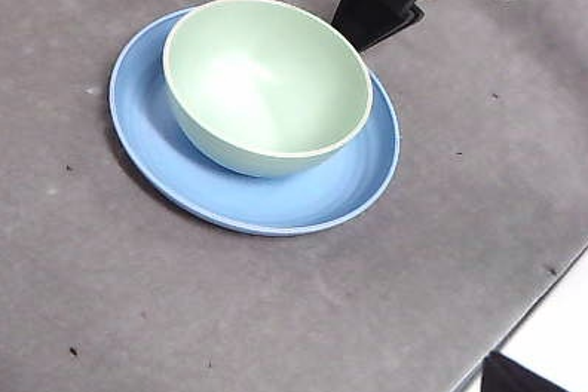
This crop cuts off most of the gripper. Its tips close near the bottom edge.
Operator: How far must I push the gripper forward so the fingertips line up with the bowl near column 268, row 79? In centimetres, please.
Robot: 38.2 cm forward.
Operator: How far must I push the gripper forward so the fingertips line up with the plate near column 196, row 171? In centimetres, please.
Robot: 31.3 cm forward.
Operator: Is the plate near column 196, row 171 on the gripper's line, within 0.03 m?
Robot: No
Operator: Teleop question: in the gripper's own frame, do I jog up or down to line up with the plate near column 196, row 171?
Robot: Move the gripper down.
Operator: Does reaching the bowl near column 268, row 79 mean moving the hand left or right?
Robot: Right, no doubt.
